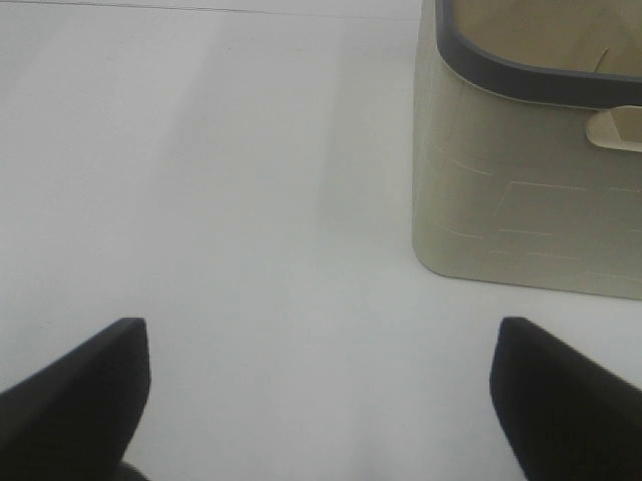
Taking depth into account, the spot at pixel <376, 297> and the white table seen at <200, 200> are 182 mm apart.
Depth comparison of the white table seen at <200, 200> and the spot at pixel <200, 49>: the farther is the spot at pixel <200, 49>.
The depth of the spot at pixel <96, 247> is 419 mm.
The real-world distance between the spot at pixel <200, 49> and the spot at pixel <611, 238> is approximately 483 mm.
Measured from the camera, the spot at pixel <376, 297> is 394 mm away.
